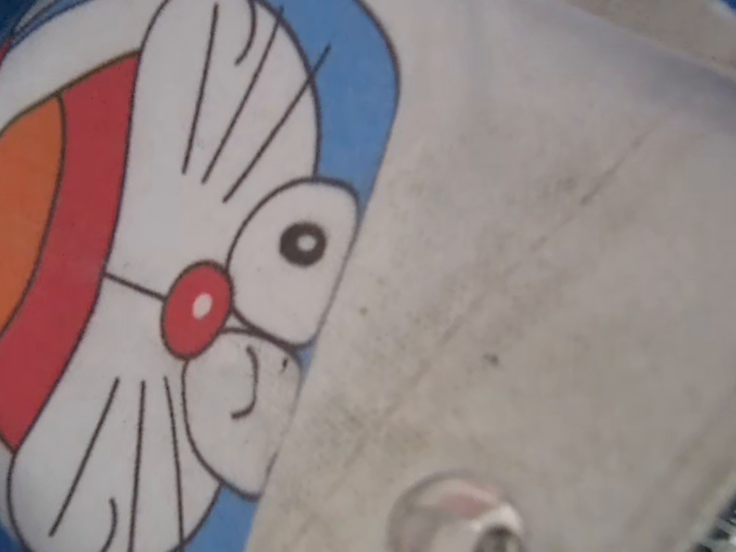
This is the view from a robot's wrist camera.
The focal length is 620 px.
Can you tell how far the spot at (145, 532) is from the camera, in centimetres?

It's roughly 10.6 centimetres from the lens.

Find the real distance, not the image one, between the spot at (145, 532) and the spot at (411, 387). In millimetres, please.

Around 58 millimetres, point to point.

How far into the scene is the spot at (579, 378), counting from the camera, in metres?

I'd estimate 0.080 metres.

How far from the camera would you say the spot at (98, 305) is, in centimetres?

That's 12.0 centimetres.

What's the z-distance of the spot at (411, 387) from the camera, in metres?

The depth is 0.089 metres.

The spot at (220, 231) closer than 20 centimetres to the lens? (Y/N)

Y

